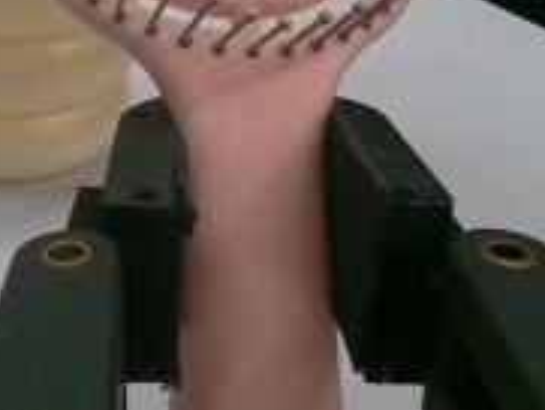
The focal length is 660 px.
1. In three-dimensional space, how far apart are the surface at (146, 188) and the surface at (350, 239) in m? Just the number.
0.025
2. Find the depth of the surface at (350, 239). Measure in m. Just the number.
0.079
3. Distance between the surface at (173, 70) and the surface at (182, 287) please
Measure in m. Just the number.
0.028
4. From the surface at (347, 197), how far is the surface at (22, 182) in m? Just the number.
0.205
5. How far does the camera sit from the surface at (22, 182) in m? Just the number.
0.253
